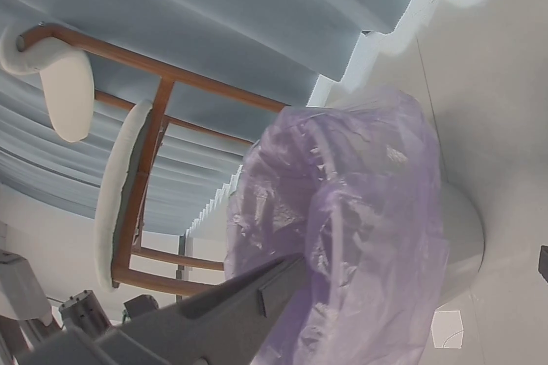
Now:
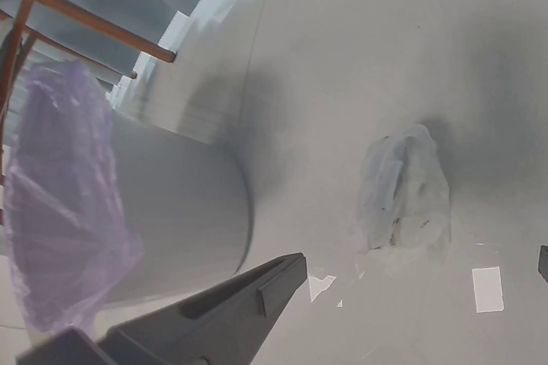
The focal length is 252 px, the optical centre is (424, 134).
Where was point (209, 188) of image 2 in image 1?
[453, 203]
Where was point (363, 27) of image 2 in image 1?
[539, 53]
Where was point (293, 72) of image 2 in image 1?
[487, 100]
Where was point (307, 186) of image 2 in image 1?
[539, 182]
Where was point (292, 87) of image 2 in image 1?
[492, 112]
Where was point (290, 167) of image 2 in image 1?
[516, 173]
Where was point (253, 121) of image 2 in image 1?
[459, 147]
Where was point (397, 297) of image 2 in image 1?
out of view
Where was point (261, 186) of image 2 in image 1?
[487, 196]
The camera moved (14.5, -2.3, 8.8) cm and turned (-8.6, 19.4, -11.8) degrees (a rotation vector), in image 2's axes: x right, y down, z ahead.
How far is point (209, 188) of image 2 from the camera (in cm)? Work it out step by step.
In image 1: (453, 203)
Lens distortion: too large to triangulate
Depth by eye: about 21.0 cm
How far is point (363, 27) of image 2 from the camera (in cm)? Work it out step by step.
In image 1: (539, 53)
Lens distortion: too large to triangulate
Depth by eye: about 27.4 cm
